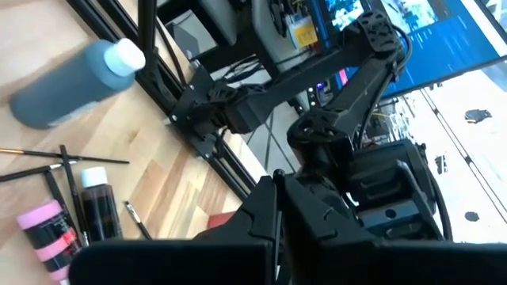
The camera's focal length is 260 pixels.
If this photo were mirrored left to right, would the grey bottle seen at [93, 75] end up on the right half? Yes.
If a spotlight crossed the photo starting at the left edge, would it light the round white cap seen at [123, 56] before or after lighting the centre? Before.
